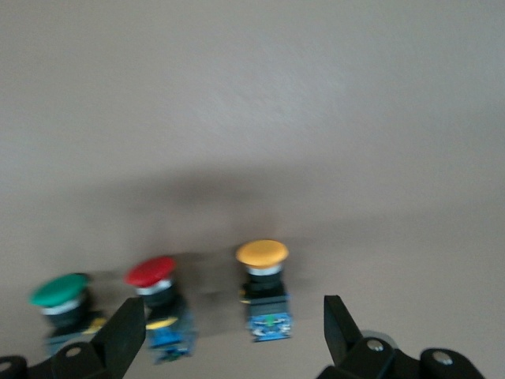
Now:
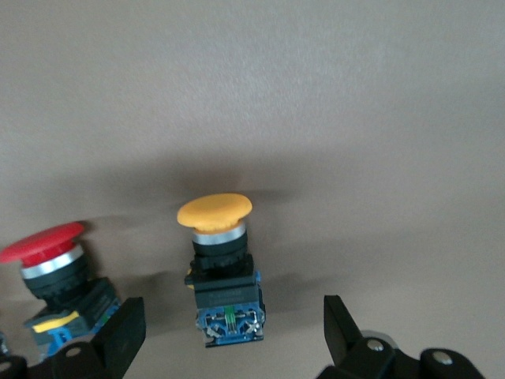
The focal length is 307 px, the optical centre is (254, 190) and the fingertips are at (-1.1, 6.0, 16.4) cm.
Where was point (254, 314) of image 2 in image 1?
[286, 321]
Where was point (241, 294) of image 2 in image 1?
[278, 307]
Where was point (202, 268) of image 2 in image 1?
[253, 290]
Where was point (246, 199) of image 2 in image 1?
[284, 246]
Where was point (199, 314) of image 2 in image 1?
[248, 320]
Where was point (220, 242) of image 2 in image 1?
[266, 274]
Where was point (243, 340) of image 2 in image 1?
[278, 338]
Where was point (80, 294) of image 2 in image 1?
[170, 305]
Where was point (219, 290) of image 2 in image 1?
[264, 305]
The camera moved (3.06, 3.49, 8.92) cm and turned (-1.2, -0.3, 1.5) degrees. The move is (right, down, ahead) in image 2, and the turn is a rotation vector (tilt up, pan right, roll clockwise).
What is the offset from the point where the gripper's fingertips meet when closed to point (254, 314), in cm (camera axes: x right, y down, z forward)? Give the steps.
Same point in image 1: (286, 321)
Lens distortion: small
With the camera's turn undone = (286, 321) rotated by (1.2, 0.3, -1.5) degrees = (291, 313)
Disparity in x = 291 - 254 = 37 px
Pixels from centre = 291 - 254 = 37 px
Depth = (focal length * move right - pixels from centre * move ahead) / disparity = (307 * 3.06 - 37 * 8.92) / 37 = (939.42 - 330.04) / 37 = 609.38 / 37 = 16.5 cm
Right of the camera = (x - centre x) * depth / focal length = (254 - 254) * 16.5 / 307 = 0.0 cm
Down from the camera = (y - centre y) * depth / focal length = (314 - 190) * 16.5 / 307 = 6.7 cm
From the fingertips = (right, down, depth) - fingertips = (0.0, 6.7, 16.5) - (-1.1, 6.0, 16.4) = (1.1, 0.7, 0.1) cm
Between the fingers? yes
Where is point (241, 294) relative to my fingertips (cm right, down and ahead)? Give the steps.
Same point in image 1: (278, 307)
Lens distortion: small
With the camera's turn undone = (278, 307) rotated by (1.2, 0.3, -1.5) degrees = (282, 299)
Disparity in x = 282 - 241 = 41 px
Pixels from centre = 282 - 254 = 28 px
Depth = (focal length * move right - pixels from centre * move ahead) / disparity = (307 * 3.06 - 28 * 8.92) / 41 = (939.42 - 249.76) / 41 = 689.66 / 41 = 16.8 cm
Right of the camera = (x - centre x) * depth / focal length = (241 - 254) * 16.8 / 307 = -0.7 cm
Down from the camera = (y - centre y) * depth / focal length = (294 - 190) * 16.8 / 307 = 5.7 cm
From the fingertips = (right, down, depth) - fingertips = (-0.7, 5.7, 16.8) - (-1.1, 6.0, 16.4) = (0.4, -0.3, 0.4) cm
Between the fingers? yes
